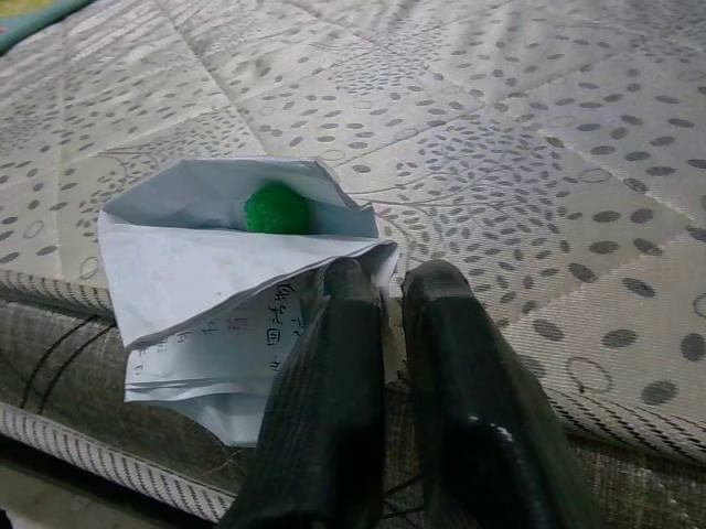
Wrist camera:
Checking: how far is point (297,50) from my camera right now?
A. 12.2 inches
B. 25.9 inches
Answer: A
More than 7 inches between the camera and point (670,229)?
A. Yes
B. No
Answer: B
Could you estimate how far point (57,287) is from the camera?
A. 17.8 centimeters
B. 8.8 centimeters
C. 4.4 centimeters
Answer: A
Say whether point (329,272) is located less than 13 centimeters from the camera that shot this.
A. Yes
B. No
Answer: A
